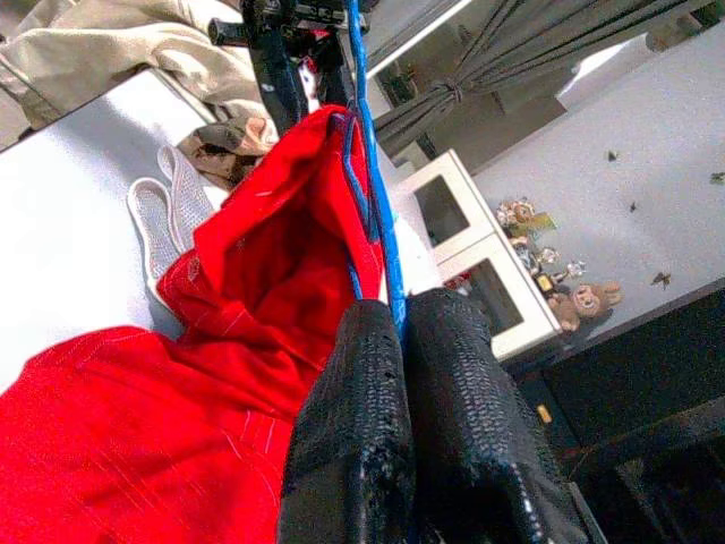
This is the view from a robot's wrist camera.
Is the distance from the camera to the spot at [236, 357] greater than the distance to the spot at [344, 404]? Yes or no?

yes

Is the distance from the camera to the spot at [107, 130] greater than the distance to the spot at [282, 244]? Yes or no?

yes

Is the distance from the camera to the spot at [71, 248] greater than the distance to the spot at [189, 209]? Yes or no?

no

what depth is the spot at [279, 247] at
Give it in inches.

9.2 inches

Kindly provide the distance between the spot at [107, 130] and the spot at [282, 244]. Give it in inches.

7.6 inches

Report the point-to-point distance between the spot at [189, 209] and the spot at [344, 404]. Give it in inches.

12.3 inches

